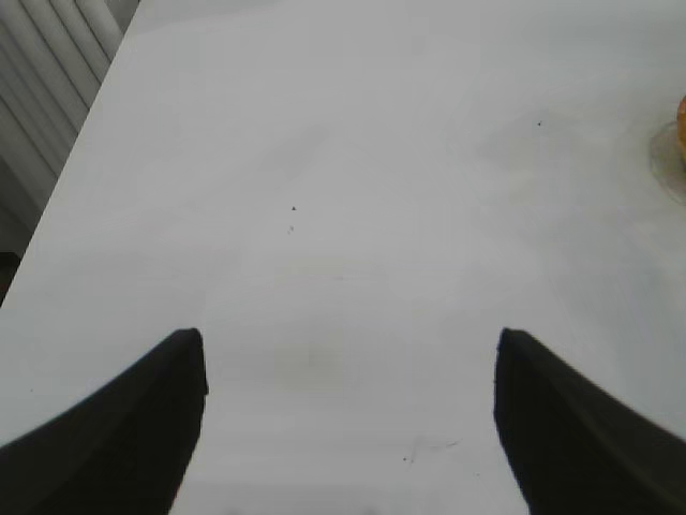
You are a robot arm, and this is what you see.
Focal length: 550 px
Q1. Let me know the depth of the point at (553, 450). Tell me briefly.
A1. I'd say 9.4 cm.

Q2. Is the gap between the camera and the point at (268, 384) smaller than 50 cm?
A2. yes

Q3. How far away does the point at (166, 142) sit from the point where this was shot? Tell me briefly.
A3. It's about 48.8 cm away.

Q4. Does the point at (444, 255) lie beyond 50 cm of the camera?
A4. no

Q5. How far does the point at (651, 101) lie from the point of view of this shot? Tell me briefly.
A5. That's 49.0 cm.

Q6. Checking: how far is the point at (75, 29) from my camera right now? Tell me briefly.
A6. Maybe 67.5 cm.

